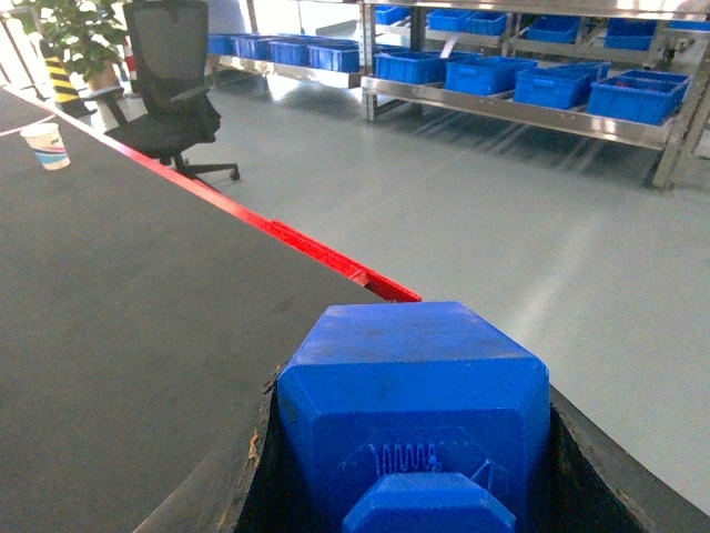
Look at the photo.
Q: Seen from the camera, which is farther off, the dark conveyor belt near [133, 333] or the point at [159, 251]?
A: The farther one is the point at [159, 251].
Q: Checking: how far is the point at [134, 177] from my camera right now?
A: Around 38.8 inches.
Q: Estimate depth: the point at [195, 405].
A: About 19.5 inches from the camera.
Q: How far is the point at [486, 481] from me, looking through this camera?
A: It's roughly 2.7 inches from the lens.
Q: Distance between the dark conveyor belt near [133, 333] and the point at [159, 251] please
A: Around 7.9 inches, point to point.
